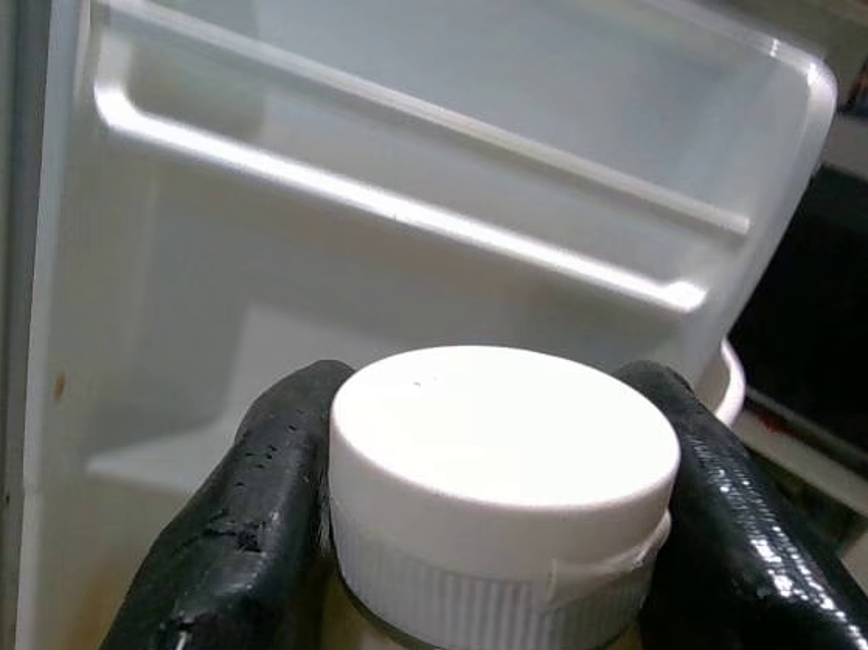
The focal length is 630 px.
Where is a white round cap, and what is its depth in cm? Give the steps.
Position in the image: (502, 477)
Edges: (330, 480), (668, 527)
Apparent size = √((668 − 330)² + (527 − 480)²) = 341 px
Actual size ≈ 3.4 cm
Distance = focal length × actual size / apparent size = 630 × 3.4 / 341 = 6.3 cm
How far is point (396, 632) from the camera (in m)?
0.06
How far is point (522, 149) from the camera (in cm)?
29.1
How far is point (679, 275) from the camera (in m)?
0.33
